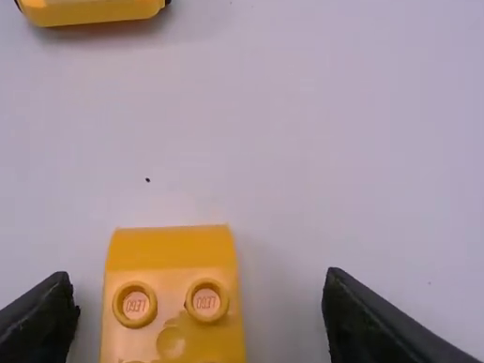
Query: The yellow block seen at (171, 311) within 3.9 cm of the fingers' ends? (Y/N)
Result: Y.
